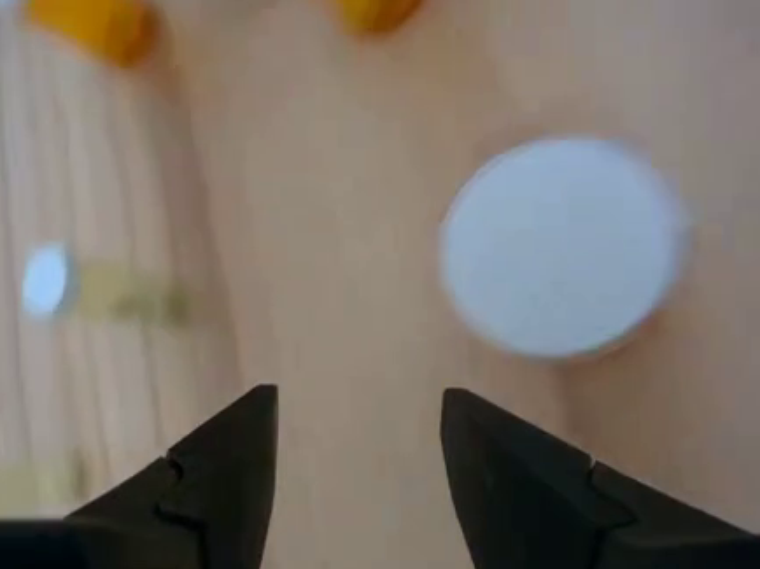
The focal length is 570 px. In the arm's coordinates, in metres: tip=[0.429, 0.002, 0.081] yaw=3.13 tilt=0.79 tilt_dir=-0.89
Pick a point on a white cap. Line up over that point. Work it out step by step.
White cap: at (562, 233)
Where the gripper would land: (493, 432)
Error right in the image ≈ 0.036 m
Error up in the image ≈ 0.035 m
Image right, in the arm's axes = (cos(yaw), sin(yaw)) = (cos(3.13), sin(3.13)) = (-1.000, 0.012)
Image up, in the arm's axes = (-sin(yaw), cos(yaw)) = (-0.012, -1.000)
Move = error right * image right + error up * image up = 0.036 * (-1.000, 0.012) + 0.035 * (-0.012, -1.000) = (-0.036, -0.035) m
New position = tip + move = (0.429, 0.002) + (-0.036, -0.035) = (0.393, -0.033) m
Distance to move = sqrt((-0.036)^2 + (-0.035)^2) = 0.050 m
Already lined up (within 0.02 m)? 0.050 >= 0.02, so no
